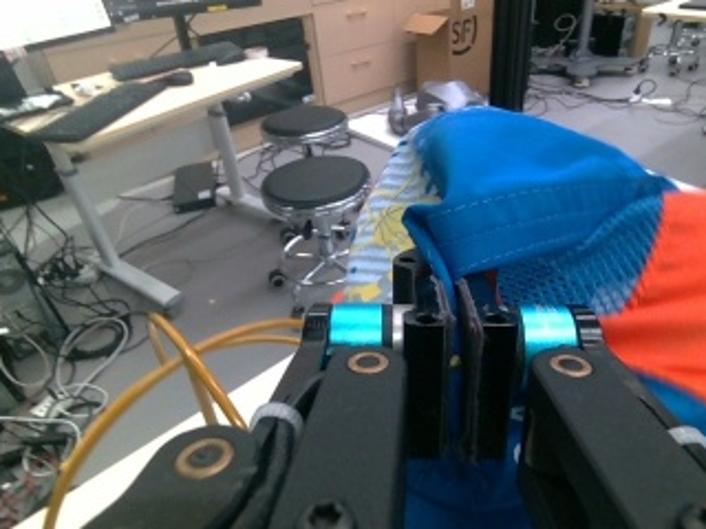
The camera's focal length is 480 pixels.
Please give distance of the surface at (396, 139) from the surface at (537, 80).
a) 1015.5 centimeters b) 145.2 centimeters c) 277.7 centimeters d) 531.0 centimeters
b) 145.2 centimeters

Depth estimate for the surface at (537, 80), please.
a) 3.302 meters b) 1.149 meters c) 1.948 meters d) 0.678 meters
a) 3.302 meters

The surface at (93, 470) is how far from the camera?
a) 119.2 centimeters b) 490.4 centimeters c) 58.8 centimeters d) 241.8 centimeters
a) 119.2 centimeters

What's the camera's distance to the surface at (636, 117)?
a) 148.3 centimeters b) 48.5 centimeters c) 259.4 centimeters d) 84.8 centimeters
c) 259.4 centimeters

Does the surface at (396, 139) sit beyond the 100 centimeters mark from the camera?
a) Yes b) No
a) Yes

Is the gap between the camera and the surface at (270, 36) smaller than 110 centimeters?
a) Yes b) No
b) No

